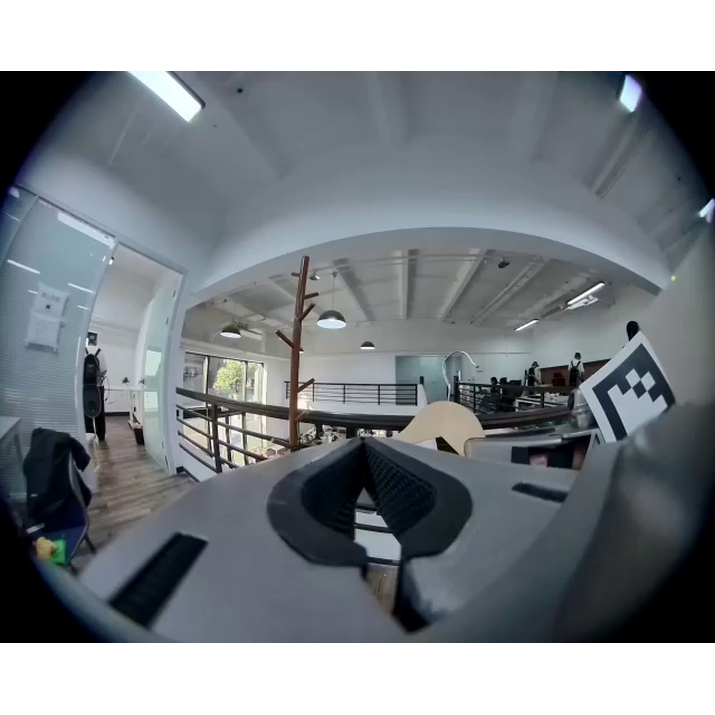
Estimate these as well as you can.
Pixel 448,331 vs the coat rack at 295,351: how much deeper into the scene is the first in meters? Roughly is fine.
Around 5.4 metres.
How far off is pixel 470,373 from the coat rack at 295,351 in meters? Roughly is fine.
Around 7.0 metres.
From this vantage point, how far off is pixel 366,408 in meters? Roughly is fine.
Around 6.3 metres.
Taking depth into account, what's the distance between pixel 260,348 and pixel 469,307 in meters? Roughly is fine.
Around 7.1 metres.
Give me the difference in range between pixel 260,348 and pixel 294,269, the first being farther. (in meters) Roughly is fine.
Around 3.9 metres.
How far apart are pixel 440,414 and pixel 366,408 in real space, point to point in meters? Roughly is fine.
Around 6.4 metres.
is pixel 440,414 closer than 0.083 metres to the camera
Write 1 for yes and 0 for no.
0
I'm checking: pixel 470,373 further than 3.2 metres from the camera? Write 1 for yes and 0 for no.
1
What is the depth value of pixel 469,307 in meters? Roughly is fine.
Around 4.8 metres.
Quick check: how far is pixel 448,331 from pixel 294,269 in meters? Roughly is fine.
Around 6.1 metres.
